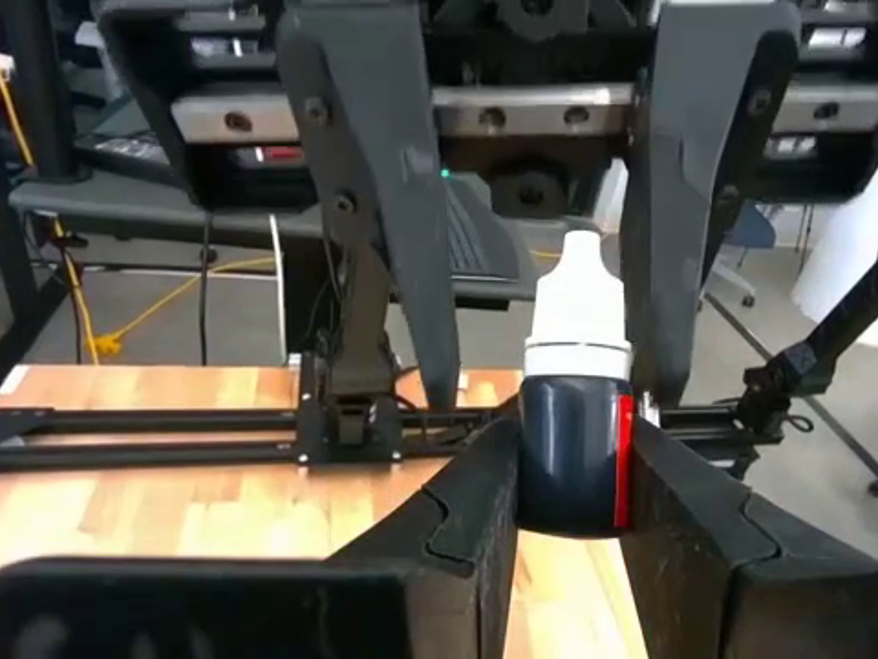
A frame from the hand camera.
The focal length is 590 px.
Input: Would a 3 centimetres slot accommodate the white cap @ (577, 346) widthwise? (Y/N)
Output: Y
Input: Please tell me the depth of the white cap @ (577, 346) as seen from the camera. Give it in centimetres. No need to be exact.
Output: 10 centimetres
